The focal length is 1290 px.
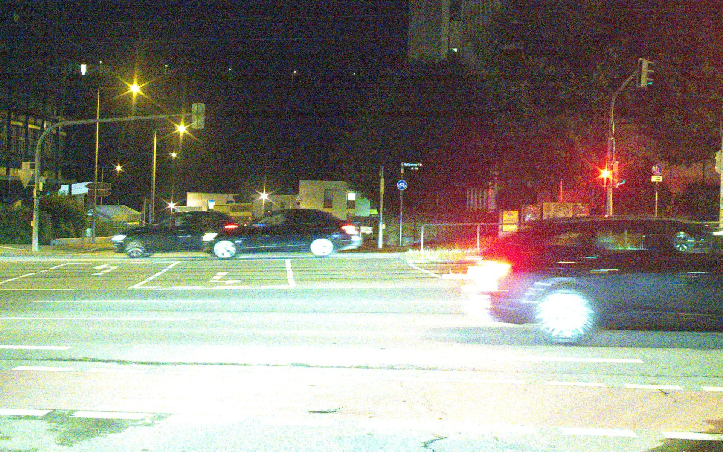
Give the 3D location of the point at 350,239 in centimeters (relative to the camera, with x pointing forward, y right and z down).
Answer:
(3653, -24, 50)

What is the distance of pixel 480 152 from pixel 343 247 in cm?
1884

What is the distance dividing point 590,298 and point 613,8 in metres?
39.4

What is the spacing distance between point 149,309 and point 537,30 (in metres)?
39.5

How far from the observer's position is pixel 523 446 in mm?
8645

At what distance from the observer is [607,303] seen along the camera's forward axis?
14507 mm

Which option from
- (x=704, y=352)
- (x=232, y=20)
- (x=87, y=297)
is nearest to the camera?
(x=704, y=352)

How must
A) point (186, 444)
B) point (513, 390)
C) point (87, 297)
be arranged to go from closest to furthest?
point (186, 444), point (513, 390), point (87, 297)

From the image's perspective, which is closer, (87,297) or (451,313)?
(451,313)

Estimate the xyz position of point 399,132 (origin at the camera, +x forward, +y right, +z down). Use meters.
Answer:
(59.15, 1.87, -4.05)

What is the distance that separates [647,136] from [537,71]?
12063 mm

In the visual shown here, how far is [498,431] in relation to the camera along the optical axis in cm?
919

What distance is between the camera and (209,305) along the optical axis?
65.2ft

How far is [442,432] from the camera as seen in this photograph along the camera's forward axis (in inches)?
355

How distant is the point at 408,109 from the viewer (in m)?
58.8

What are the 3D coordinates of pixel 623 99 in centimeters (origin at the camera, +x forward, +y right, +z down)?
(5227, 1069, -492)

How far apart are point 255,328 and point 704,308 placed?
18.1 feet

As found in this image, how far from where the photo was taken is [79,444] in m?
8.30

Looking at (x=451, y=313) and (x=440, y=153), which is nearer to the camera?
(x=451, y=313)

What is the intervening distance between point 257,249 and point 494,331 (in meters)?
22.5

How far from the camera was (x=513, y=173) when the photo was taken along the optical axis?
52.0m

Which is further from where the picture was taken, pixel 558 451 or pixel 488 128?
pixel 488 128

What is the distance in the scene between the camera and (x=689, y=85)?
175ft
